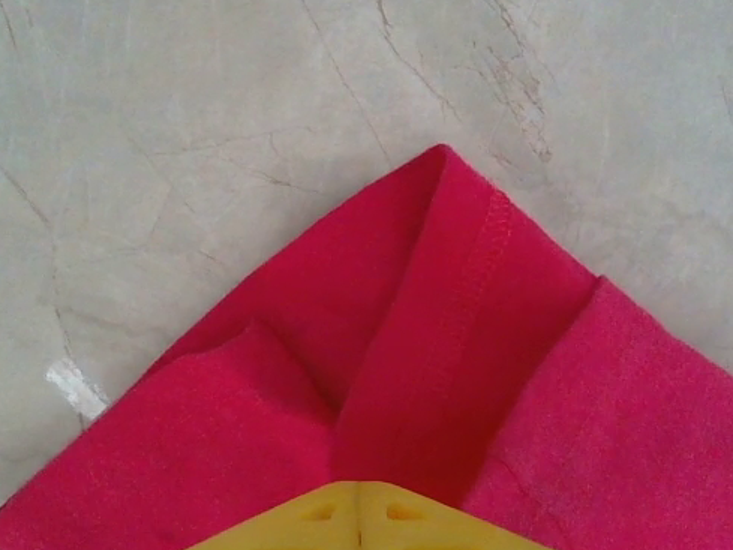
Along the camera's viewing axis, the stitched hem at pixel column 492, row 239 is 17cm out.
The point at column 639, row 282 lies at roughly 18cm from the camera.
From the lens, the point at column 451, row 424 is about 17cm away.
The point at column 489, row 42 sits 17cm from the camera.
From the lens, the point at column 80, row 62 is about 16cm away.
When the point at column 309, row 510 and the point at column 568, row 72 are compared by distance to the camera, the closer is the point at column 309, row 510.
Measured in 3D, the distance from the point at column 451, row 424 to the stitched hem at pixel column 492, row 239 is 5cm.
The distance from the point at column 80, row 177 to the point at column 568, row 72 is 14cm.
